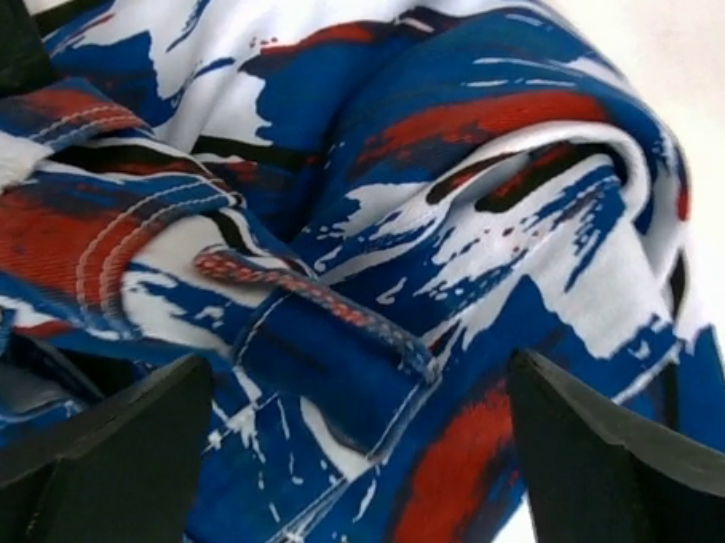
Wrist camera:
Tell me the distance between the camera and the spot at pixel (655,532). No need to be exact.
Approx. 7 cm
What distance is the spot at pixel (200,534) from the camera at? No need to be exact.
Approx. 20 cm
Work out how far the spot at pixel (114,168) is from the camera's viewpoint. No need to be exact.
Approx. 18 cm
